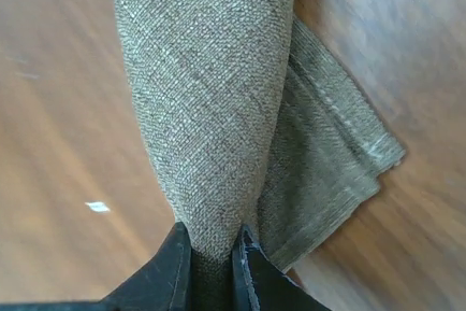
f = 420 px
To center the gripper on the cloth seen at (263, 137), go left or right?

right

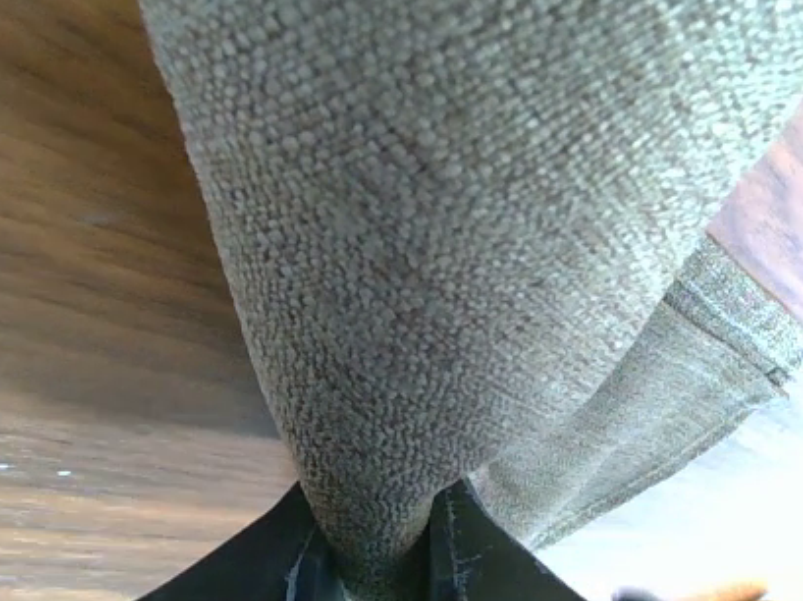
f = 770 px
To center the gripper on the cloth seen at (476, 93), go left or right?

right

